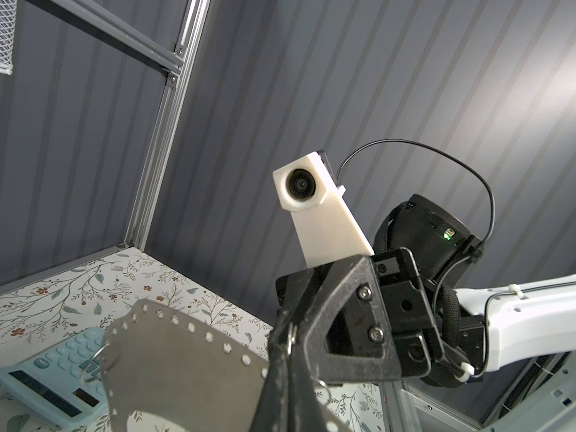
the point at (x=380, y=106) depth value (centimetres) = 56.0
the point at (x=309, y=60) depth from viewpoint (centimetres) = 57.5
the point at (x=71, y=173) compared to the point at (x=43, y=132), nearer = point at (x=43, y=132)
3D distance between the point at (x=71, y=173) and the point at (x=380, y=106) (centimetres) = 64.1
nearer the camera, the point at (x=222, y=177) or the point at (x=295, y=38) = point at (x=295, y=38)
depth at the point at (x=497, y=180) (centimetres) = 53.8
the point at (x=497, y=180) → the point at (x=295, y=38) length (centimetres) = 51.6
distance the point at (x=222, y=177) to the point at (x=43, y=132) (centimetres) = 33.8
